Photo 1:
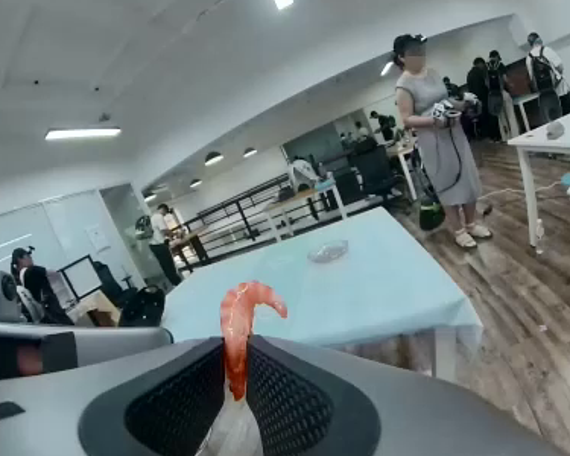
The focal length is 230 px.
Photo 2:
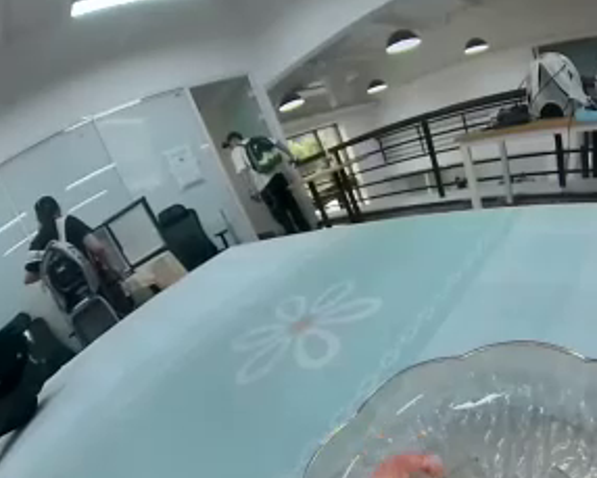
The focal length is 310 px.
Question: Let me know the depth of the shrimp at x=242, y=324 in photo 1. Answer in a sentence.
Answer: The estimated depth of the shrimp at x=242, y=324 in photo 1 from the camera is 11 centimetres.

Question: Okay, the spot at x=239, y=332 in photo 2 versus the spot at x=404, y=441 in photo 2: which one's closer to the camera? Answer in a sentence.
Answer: From the camera's viewpoint, the closer of the spot at x=239, y=332 in photo 2 and the spot at x=404, y=441 in photo 2 is the spot at x=404, y=441 in photo 2.

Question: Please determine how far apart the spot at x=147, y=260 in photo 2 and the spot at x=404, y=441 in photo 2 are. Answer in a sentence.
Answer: As the crow flies, the spot at x=147, y=260 in photo 2 to the spot at x=404, y=441 in photo 2 is 270 centimetres.

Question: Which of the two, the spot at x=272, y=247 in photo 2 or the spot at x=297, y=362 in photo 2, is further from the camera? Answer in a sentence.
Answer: Of the spot at x=272, y=247 in photo 2 and the spot at x=297, y=362 in photo 2, the one with the larger depth is the spot at x=272, y=247 in photo 2.

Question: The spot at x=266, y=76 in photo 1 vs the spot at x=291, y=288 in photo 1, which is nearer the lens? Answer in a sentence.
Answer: Of the two, the spot at x=266, y=76 in photo 1 and the spot at x=291, y=288 in photo 1, the one nearest the camera is the spot at x=291, y=288 in photo 1.

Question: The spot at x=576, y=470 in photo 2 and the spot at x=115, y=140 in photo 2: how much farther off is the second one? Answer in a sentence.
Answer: Relative to the camera, the spot at x=115, y=140 in photo 2 is deeper than the spot at x=576, y=470 in photo 2 by 325 centimetres.

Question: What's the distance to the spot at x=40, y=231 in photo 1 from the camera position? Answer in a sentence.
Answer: The depth at the spot at x=40, y=231 in photo 1 is 220 centimetres.

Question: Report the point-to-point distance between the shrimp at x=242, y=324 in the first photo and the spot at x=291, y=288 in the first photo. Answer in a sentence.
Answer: The straight-line distance between the shrimp at x=242, y=324 in the first photo and the spot at x=291, y=288 in the first photo is 66 centimetres.

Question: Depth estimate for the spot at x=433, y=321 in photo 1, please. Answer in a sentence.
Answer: The z-distance from the camera to the spot at x=433, y=321 in photo 1 is 42 centimetres.

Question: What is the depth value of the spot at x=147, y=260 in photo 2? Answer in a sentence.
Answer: Measured from the camera, the spot at x=147, y=260 in photo 2 is 252 centimetres away.

